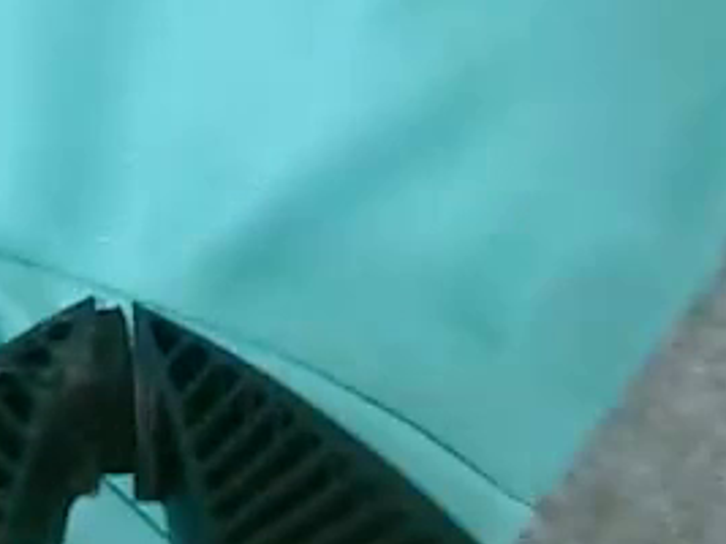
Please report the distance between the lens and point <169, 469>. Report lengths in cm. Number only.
11.5
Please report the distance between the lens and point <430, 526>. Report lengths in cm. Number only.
10.1
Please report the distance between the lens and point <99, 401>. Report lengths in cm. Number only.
12.3
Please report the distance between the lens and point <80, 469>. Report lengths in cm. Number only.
11.9
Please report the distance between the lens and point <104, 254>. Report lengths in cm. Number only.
15.8
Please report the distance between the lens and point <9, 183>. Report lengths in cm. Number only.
15.4
